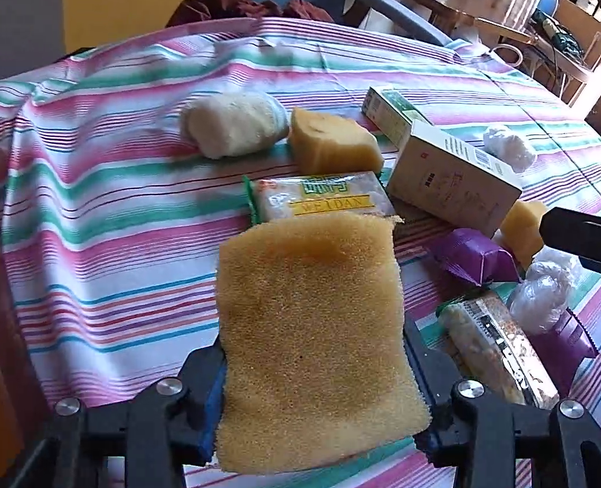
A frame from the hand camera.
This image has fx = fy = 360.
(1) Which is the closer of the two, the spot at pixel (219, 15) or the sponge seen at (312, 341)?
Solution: the sponge seen at (312, 341)
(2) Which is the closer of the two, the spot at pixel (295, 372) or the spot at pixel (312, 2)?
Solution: the spot at pixel (295, 372)
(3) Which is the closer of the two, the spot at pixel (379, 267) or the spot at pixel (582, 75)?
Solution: the spot at pixel (379, 267)
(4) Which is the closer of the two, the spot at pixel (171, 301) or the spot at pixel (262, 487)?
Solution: the spot at pixel (262, 487)
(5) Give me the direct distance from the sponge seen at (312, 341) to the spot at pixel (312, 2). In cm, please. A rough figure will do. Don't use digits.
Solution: ninety-seven centimetres
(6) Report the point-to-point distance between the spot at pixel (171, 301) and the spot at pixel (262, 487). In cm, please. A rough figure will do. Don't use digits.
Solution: eleven centimetres
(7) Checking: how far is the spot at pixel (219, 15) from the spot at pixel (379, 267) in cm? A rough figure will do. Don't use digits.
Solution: fifty-nine centimetres
